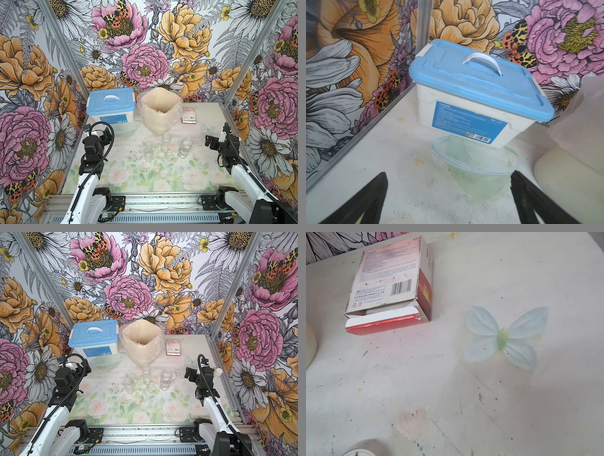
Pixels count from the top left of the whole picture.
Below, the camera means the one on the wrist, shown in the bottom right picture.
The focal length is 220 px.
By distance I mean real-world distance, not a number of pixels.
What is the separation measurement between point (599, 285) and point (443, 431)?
25.6 centimetres

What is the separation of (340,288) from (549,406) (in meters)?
0.39

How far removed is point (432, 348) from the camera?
0.29 metres

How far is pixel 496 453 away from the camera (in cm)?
20.9

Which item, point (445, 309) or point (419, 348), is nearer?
point (419, 348)

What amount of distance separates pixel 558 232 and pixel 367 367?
0.35 meters

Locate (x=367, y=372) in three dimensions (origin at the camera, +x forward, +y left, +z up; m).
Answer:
(0.296, 0.113, -0.035)

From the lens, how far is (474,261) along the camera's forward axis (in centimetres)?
36.0

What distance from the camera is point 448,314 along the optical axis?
315 millimetres

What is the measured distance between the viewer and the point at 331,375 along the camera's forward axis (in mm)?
310

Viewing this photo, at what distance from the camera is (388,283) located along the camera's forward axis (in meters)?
0.31

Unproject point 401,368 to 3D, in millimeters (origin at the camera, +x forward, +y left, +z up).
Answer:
(287, 68, -29)

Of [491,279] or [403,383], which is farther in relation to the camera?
[491,279]

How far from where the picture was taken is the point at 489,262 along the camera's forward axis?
13.83 inches

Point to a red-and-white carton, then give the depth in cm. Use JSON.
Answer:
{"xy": [390, 285], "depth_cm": 31.0}

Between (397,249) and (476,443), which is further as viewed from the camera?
(397,249)

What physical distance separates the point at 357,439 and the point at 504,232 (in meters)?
0.36

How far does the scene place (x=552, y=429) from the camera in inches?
8.14
